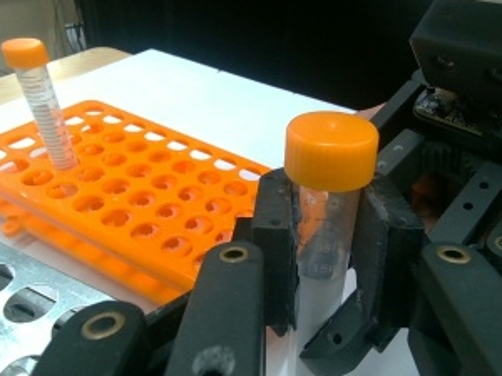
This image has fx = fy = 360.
In this picture, the orange cap at 332,137 is positioned, with respect to the orange rack at 134,211, to the right.
Pushing the orange cap at 332,137 to the orange rack at 134,211 moves it, in depth from the camera, farther
Compared with the orange rack at 134,211, the orange-capped tube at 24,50 sits to the left in the photo.
the depth move for the orange-capped tube to reach the orange cap at 332,137, relative to the camera, is closer
The way the orange rack at 134,211 must go, vertically in the frame, to land at the orange cap at 332,137 is up.
